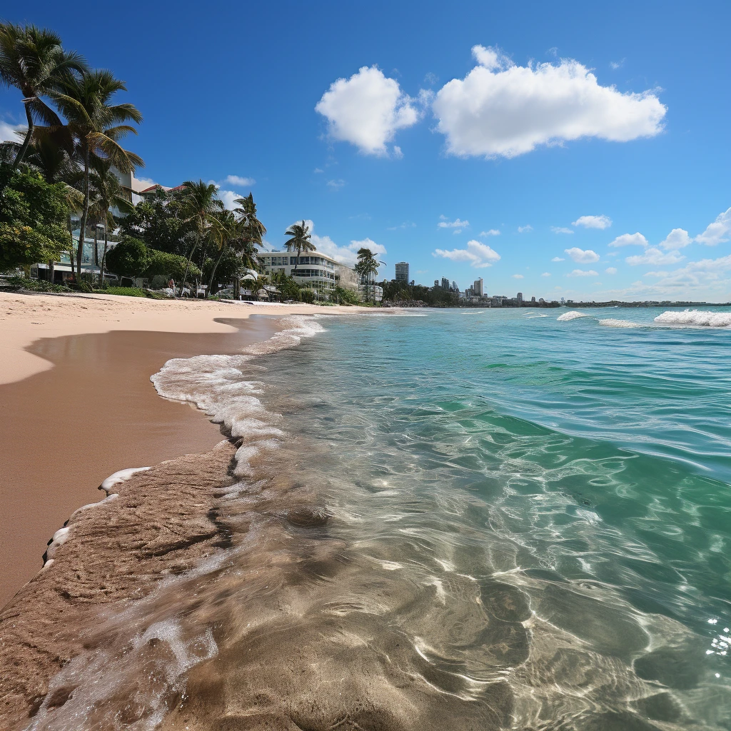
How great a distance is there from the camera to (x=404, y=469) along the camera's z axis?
3789mm

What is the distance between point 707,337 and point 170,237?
155 feet

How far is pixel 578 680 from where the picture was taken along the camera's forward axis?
166cm

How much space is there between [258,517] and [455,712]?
5.61ft

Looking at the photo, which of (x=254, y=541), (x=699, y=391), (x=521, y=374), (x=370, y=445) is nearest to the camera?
(x=254, y=541)

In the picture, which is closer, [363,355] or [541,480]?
[541,480]

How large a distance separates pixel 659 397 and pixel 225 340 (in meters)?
11.5

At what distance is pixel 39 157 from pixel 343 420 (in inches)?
1303

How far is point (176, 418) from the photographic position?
476 centimetres

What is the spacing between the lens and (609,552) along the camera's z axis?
2.56 m

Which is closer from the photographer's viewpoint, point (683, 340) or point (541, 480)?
point (541, 480)

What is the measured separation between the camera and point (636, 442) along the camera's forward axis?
175 inches

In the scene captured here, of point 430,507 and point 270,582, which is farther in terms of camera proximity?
point 430,507

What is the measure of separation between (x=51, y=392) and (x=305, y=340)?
1042 centimetres

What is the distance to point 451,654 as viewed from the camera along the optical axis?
174cm

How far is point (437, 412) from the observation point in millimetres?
5715

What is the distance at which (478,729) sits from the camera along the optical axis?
1.42 metres

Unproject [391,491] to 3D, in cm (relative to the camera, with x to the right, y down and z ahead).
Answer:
(22, 108, 332)

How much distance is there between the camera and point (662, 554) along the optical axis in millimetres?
2568

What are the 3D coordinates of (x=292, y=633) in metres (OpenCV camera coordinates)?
(-0.33, 1.21, 1.76)

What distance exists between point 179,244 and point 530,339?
4123 centimetres

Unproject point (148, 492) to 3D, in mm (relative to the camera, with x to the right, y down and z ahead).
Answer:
(-1645, 962, 2951)

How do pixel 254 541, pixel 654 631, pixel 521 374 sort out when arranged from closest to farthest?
pixel 654 631 → pixel 254 541 → pixel 521 374
